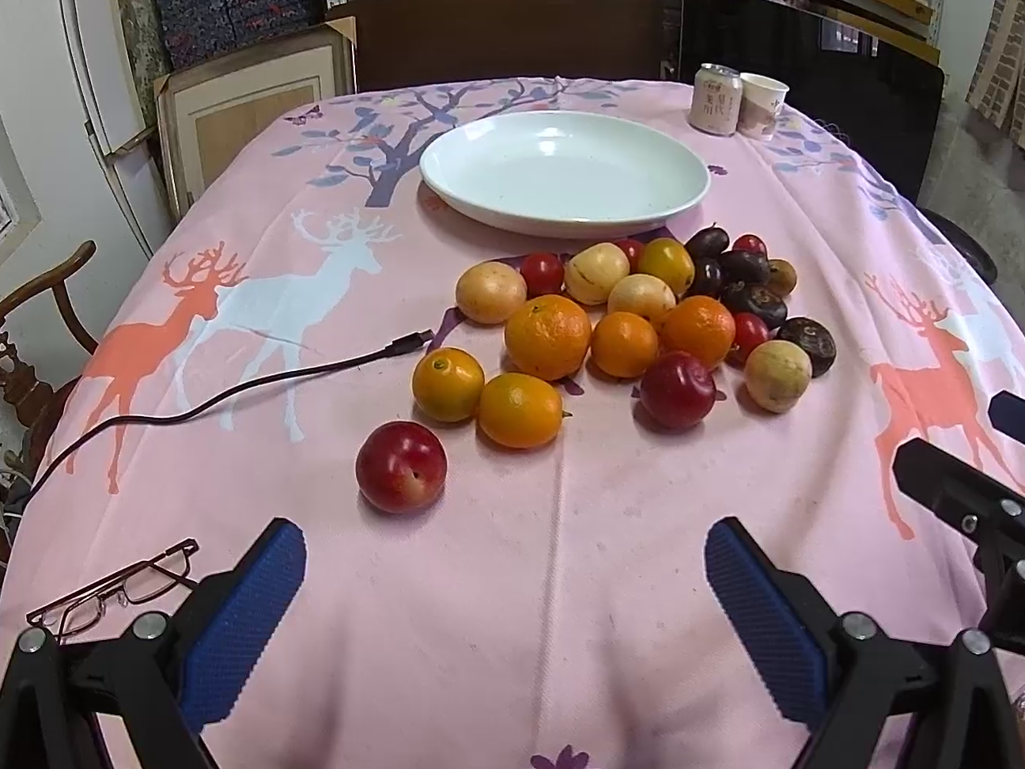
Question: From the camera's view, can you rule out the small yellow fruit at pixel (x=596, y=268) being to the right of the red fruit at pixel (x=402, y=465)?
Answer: No.

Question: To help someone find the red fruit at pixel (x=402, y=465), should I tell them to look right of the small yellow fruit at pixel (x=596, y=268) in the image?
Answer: No.

